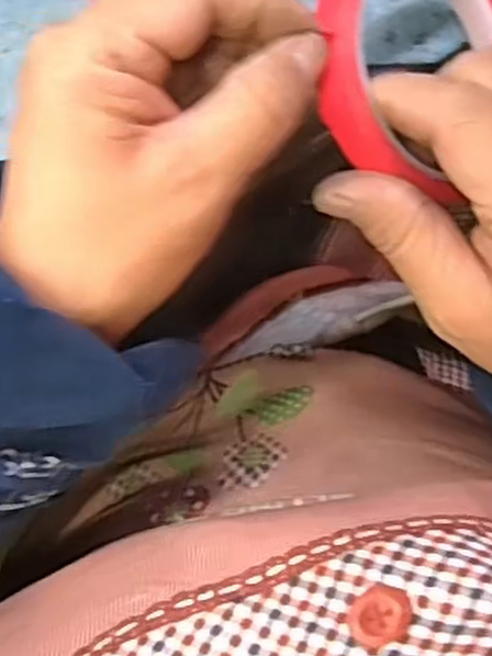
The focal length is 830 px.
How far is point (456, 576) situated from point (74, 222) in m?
0.141

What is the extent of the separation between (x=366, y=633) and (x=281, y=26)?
0.176m

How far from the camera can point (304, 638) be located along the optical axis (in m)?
0.220

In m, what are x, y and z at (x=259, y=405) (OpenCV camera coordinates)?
(0.006, 0.034, 0.375)

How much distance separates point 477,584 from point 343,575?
3.6 cm

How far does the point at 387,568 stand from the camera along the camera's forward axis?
0.733ft

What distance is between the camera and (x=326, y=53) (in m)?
0.263

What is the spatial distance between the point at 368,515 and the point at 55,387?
0.326 feet

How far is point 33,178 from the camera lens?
0.241 m

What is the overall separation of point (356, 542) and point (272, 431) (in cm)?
12.2

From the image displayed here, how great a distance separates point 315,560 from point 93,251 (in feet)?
0.355

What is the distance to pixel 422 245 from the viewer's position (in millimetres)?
274

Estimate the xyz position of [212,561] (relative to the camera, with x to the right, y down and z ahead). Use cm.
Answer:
(-1.0, 7.0, 25.2)

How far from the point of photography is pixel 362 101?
269 millimetres

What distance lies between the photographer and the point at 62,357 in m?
0.241

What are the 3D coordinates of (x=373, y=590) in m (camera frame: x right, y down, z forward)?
(0.033, 0.068, 0.221)

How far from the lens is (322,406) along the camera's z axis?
0.360 metres

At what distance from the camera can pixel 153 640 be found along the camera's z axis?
233 mm
